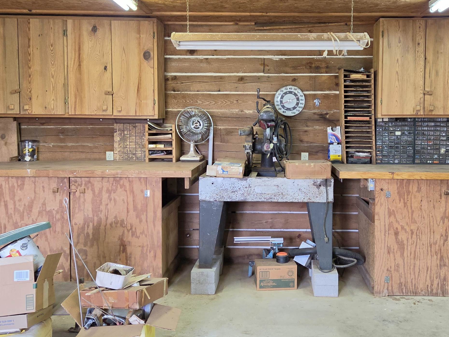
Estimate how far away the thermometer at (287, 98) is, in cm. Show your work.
Edge pixels: (289, 85), (289, 116)
Physical size ≈ 30.8 cm
Size in pixels = 116 - 85 = 31 px
Focal length ≈ 490 px
Distance from the camera = focal length · physical size / size in pixels = 490 · 30.8 / 31 = 486.8 cm
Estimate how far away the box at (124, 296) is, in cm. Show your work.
Edge pixels: (81, 304), (167, 289)
Physical size ≈ 50.4 cm
Size in pixels = √((167 - 81)² + (304 - 289)²) = 87 px
Distance from the camera = focal length · physical size / size in pixels = 490 · 50.4 / 87 = 283.9 cm
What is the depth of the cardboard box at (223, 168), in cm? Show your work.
Edge pixels: (206, 169), (244, 169)
Physical size ≈ 31.5 cm
Size in pixels = 244 - 206 = 38 px
Distance from the camera = focal length · physical size / size in pixels = 490 · 31.5 / 38 = 406.2 cm
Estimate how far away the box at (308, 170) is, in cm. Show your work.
Edge pixels: (285, 169), (331, 169)
Physical size ≈ 39.9 cm
Size in pixels = 331 - 285 = 46 px
Distance from the camera = focal length · physical size / size in pixels = 490 · 39.9 / 46 = 425.0 cm
